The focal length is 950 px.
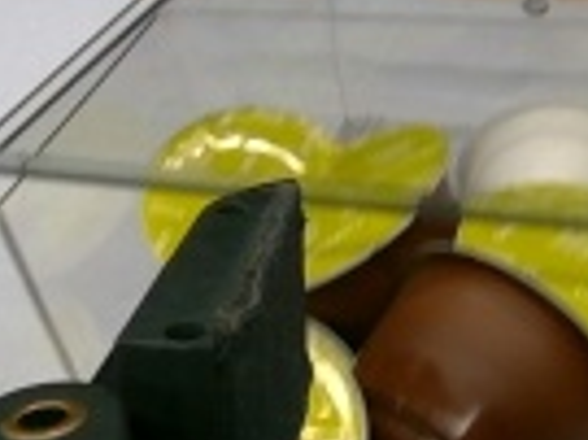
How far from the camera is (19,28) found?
0.514 meters

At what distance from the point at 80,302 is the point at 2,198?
0.103 feet

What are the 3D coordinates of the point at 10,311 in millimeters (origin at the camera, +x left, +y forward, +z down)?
(58, 209, 19)

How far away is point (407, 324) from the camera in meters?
0.156

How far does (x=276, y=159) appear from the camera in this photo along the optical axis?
0.685 ft

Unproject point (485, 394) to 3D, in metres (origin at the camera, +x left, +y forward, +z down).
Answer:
(-0.030, 0.145, 0.027)

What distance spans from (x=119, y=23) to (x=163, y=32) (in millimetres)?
14

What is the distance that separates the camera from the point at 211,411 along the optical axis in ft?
0.244

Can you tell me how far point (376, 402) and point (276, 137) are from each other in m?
0.082

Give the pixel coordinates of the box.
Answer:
[381, 167]

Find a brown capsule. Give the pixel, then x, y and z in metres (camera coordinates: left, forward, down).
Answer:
(490,402), at (-0.031, 0.144, 0.028)

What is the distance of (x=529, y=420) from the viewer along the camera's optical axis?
0.473 feet

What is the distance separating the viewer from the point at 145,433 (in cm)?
7.6

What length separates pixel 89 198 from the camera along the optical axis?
199 millimetres

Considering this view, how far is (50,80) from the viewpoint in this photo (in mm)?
213
